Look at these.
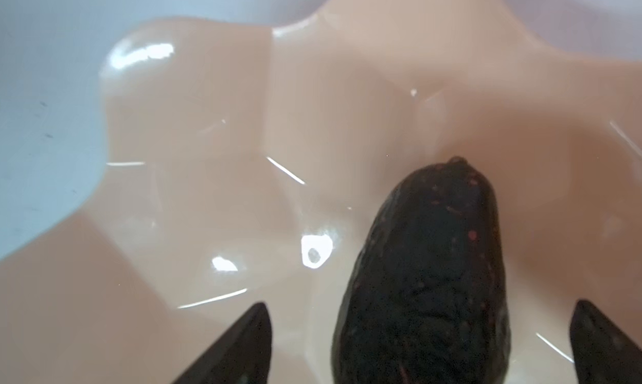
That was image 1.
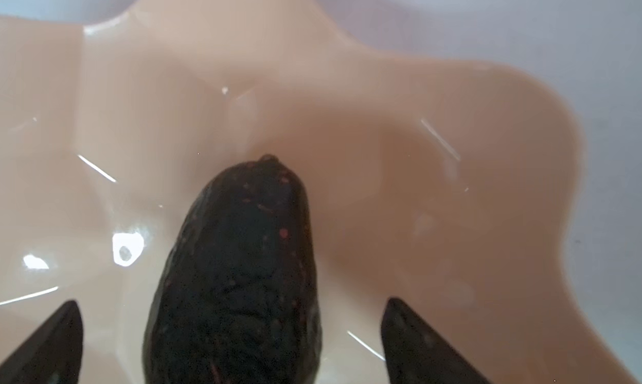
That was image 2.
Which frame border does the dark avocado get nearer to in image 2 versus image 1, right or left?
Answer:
left
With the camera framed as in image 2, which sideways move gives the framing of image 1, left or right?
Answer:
left
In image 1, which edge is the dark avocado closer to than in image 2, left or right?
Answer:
right
